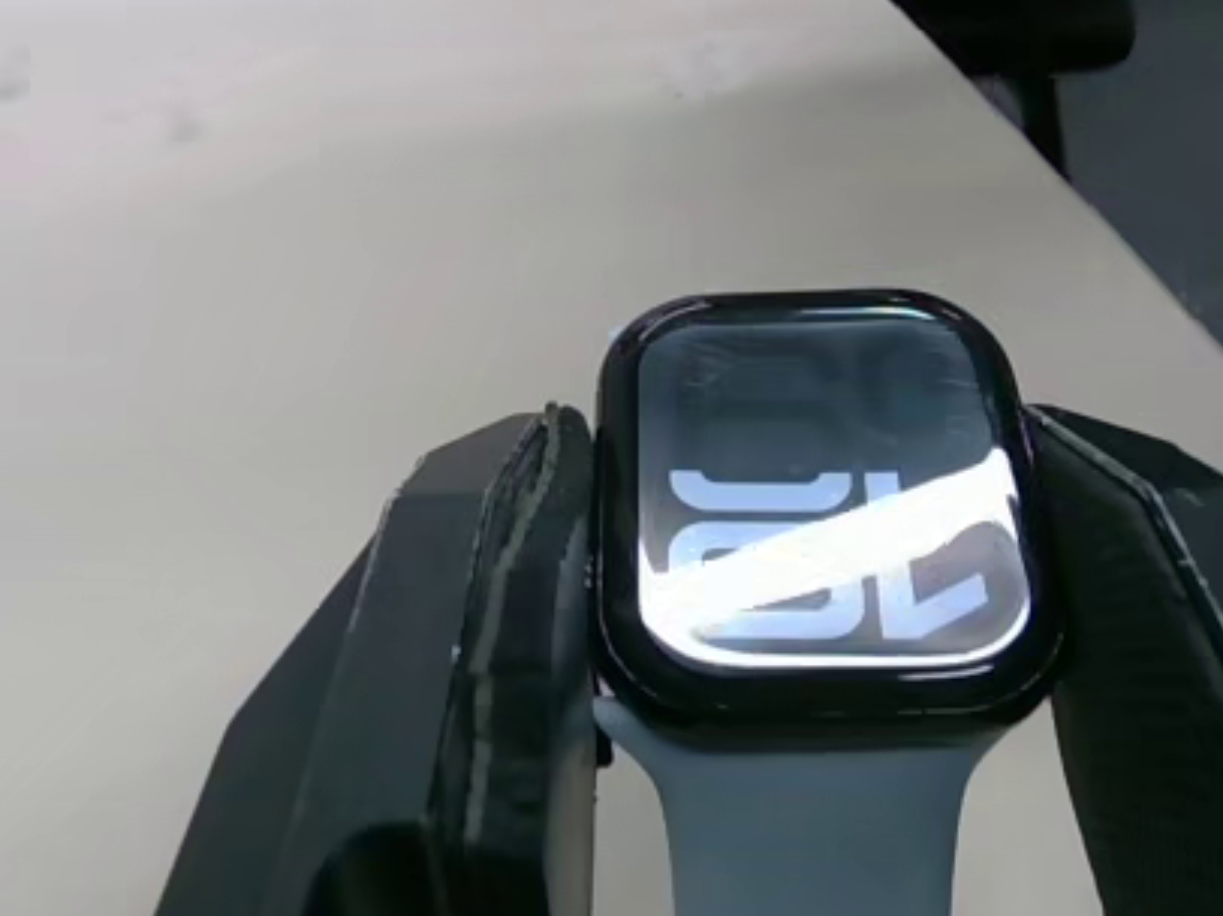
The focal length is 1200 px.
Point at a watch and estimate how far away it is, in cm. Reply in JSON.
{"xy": [829, 625], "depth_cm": 8.2}
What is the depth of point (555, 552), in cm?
7.9
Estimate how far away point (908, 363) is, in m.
0.099
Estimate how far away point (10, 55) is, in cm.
32.7
